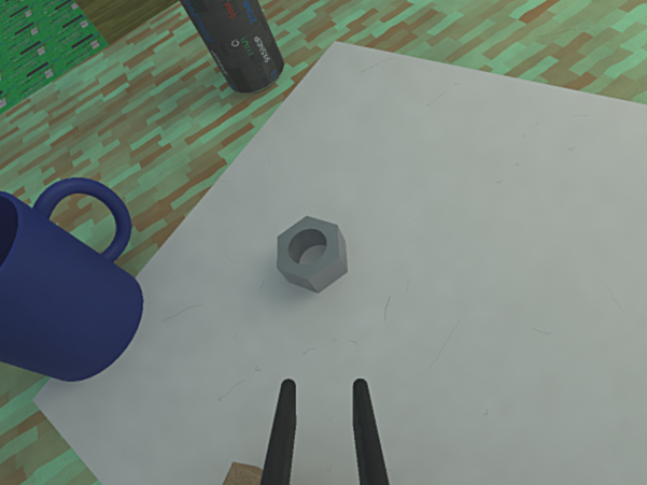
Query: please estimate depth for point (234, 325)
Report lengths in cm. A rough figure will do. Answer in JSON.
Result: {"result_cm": 28}
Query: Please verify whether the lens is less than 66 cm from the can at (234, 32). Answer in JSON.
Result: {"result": true}
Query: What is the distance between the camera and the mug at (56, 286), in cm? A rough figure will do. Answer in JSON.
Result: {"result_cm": 24}
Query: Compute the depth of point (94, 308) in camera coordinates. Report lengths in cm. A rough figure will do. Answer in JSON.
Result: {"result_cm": 26}
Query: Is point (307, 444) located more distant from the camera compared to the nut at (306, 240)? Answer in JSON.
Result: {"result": false}
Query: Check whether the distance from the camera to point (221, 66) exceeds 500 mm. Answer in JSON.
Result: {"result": false}
